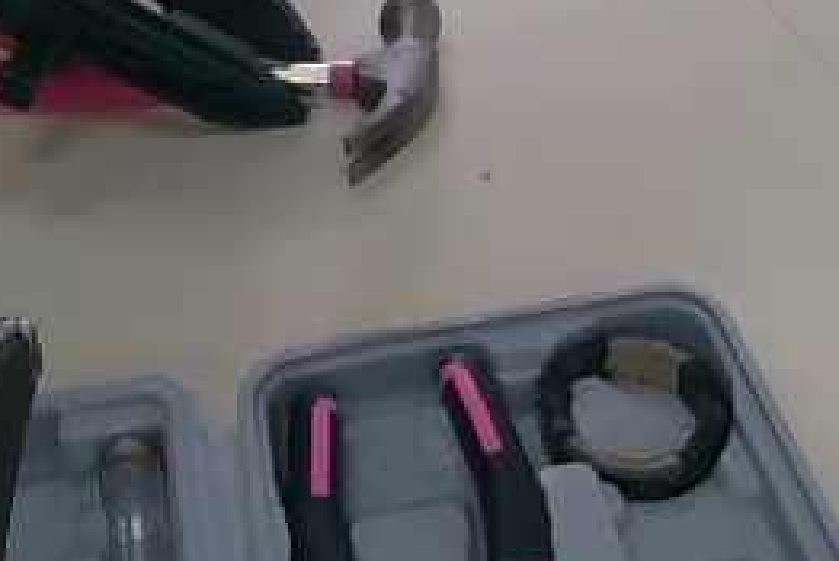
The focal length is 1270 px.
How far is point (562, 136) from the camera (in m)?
0.391
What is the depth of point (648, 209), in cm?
36.5
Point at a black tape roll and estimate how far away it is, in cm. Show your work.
Pixel: (626, 360)
Opposite edges: (546, 369), (718, 455)
Span in pixels = √((718 - 546)² + (455 - 369)²) = 192 px
Physical span ≈ 4.3 cm
Depth = focal length × physical span / span in pixels = 1270 × 4.3 / 192 = 28.4 cm
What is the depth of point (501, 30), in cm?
43.0
